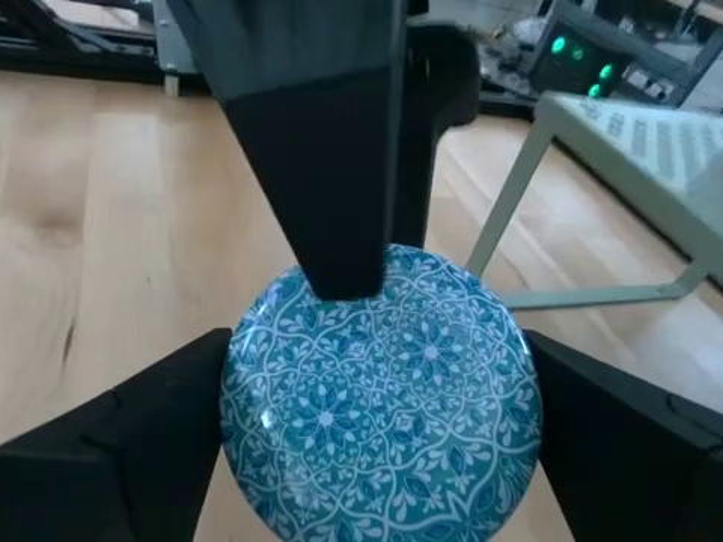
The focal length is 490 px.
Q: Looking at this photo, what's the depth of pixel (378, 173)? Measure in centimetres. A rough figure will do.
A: 8 cm.
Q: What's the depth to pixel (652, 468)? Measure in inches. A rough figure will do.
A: 3 in.
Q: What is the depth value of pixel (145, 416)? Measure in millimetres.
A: 64 mm.
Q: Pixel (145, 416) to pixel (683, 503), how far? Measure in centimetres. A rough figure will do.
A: 7 cm.
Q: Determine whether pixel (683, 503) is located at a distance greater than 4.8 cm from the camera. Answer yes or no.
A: Yes.
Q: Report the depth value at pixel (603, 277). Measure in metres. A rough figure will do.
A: 0.39 m.
